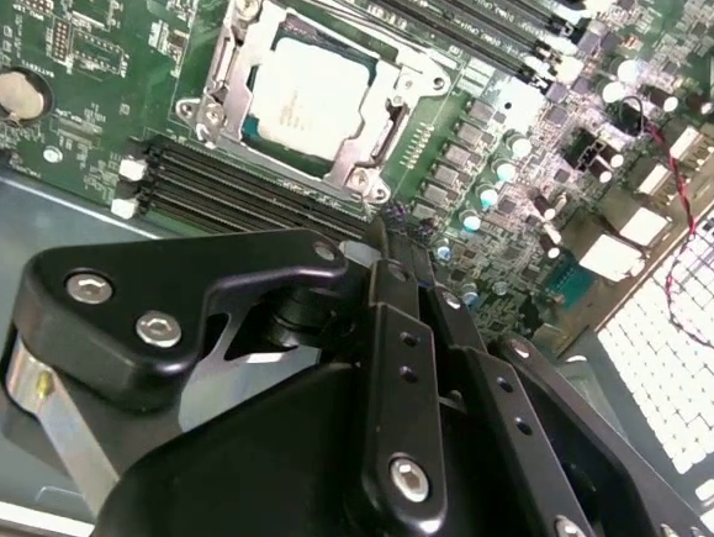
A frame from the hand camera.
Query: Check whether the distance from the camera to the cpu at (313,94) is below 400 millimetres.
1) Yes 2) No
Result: 1) Yes
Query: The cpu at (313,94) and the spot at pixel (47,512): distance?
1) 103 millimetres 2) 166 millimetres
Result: 2) 166 millimetres
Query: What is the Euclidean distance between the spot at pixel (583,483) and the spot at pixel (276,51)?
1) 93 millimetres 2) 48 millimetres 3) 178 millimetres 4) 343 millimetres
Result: 3) 178 millimetres
